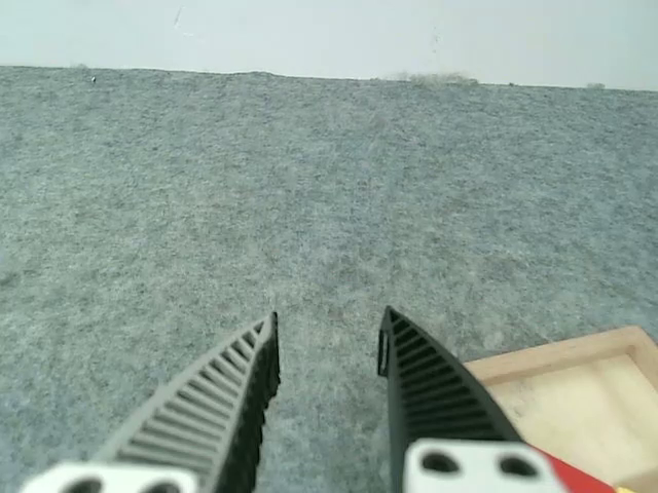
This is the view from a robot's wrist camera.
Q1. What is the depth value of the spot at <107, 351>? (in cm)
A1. 19.9 centimetres

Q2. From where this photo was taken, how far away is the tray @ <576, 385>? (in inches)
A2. 7.5 inches

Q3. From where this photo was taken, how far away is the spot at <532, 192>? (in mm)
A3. 282 millimetres

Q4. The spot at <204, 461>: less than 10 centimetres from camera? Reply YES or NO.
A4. YES

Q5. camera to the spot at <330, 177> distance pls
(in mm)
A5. 285 millimetres

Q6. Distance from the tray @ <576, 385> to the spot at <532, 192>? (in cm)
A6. 13.1 centimetres

